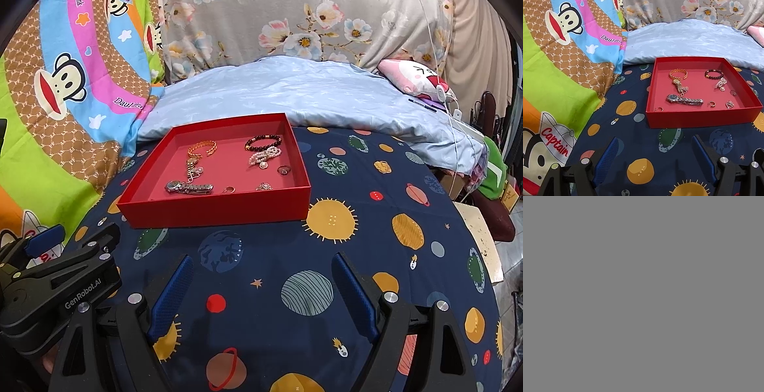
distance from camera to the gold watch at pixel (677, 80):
322mm.
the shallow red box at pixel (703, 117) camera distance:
182mm.
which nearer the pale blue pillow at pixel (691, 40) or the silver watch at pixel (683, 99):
The silver watch.
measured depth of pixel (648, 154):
186mm.
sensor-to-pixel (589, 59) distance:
390mm.
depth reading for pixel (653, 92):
270mm.
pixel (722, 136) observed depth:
175mm.
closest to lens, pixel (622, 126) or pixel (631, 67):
Pixel (622, 126).
